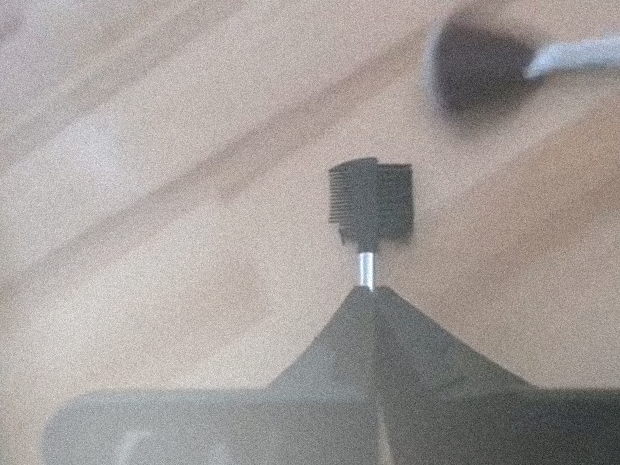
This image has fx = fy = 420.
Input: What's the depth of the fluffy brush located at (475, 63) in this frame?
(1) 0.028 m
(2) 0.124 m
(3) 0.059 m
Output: 2
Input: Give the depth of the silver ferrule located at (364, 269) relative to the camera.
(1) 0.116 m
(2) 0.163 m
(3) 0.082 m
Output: 1
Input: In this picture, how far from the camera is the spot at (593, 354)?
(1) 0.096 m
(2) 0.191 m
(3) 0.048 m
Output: 1
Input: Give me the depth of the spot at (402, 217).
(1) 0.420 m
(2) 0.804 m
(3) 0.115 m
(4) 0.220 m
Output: 3
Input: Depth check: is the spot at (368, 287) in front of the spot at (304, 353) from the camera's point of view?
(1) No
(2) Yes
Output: 1
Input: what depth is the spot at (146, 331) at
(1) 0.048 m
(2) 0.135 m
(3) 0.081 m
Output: 2
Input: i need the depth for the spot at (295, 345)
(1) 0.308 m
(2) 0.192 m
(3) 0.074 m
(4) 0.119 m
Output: 4
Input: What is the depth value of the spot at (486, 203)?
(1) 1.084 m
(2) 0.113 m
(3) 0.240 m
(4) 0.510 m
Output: 2
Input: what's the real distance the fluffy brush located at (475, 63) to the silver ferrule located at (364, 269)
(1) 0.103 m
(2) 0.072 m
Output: 2
